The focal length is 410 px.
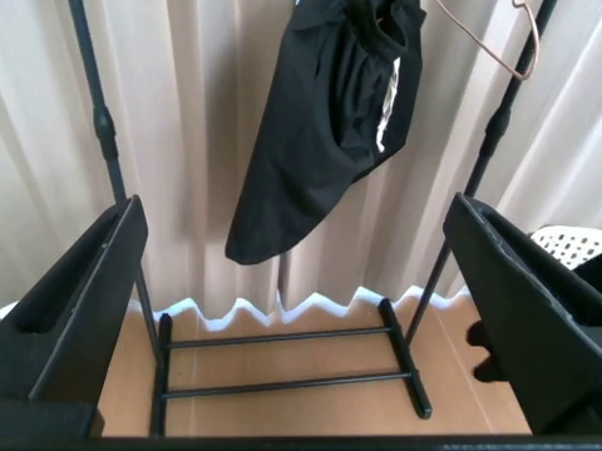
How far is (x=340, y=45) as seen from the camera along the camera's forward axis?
0.612 meters

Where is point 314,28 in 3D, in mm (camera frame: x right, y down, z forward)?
(17, -265, 552)

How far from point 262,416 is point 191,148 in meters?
0.776

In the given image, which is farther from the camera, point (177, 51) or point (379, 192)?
point (379, 192)

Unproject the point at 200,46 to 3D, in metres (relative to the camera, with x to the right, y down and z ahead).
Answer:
(-0.203, -0.361, 0.813)

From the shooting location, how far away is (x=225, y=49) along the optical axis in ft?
2.772

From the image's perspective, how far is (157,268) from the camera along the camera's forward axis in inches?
48.76

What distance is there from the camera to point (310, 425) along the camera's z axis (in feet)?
3.816

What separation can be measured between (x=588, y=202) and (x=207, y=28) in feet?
4.031

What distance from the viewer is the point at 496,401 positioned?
1.271 meters

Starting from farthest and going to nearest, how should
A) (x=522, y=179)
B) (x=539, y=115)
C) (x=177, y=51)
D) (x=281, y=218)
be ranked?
(x=522, y=179) → (x=539, y=115) → (x=177, y=51) → (x=281, y=218)

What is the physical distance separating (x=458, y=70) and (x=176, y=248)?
2.881 feet

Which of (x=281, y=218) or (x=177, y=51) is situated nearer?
(x=281, y=218)

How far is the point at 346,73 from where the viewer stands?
63.0cm

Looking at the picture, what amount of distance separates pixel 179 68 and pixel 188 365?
2.903 ft

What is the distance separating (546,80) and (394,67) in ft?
1.786

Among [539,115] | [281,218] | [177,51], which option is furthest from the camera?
[539,115]

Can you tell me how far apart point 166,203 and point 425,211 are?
2.379ft

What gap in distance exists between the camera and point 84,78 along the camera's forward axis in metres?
0.868

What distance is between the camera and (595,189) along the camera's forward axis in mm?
1291

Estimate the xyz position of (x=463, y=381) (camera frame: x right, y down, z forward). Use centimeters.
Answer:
(50.2, 48.5, 131.2)

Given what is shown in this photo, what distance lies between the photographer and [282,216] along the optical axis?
2.291 feet
